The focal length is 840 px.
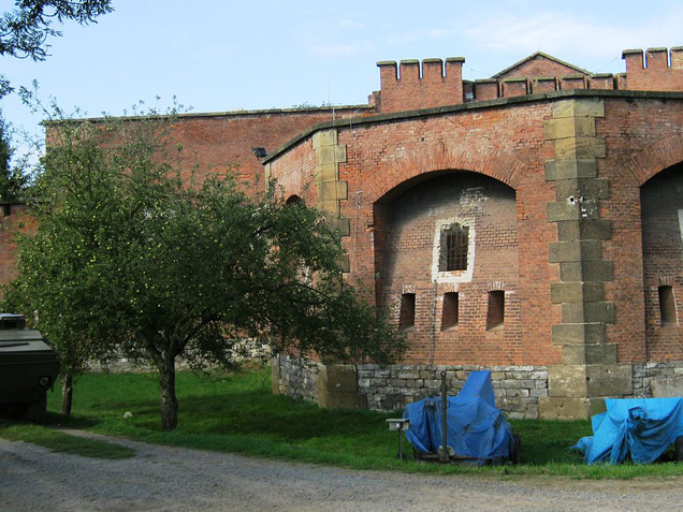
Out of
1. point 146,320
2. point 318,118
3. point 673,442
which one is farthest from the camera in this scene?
point 318,118

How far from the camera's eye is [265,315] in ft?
45.5

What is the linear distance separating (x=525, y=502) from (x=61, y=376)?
12.6 metres

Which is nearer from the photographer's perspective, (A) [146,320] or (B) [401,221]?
(A) [146,320]

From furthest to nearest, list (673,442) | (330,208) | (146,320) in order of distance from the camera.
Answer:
(330,208) > (146,320) > (673,442)

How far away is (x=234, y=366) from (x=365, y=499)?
704cm

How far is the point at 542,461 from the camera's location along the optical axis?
11827mm

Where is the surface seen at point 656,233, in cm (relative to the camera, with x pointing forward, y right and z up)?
(1521, 577, 41)

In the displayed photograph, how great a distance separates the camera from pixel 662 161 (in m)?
14.8

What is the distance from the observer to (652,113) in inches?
584

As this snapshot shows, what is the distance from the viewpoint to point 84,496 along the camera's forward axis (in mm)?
8522

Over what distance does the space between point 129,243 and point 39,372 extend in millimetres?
2804

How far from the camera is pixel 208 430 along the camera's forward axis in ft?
51.6

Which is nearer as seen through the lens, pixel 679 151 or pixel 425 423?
pixel 425 423

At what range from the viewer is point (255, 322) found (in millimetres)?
14095

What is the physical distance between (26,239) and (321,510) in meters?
9.59

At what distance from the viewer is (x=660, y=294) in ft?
49.6

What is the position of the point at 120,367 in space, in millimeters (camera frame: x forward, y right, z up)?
(24828, -6440, -3264)

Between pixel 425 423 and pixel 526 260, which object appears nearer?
pixel 425 423

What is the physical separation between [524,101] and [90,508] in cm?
1038

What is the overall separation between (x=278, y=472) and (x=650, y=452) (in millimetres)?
5091

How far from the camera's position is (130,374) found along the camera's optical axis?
2445 centimetres

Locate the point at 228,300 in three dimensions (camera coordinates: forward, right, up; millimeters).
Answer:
(13124, -1753, -683)
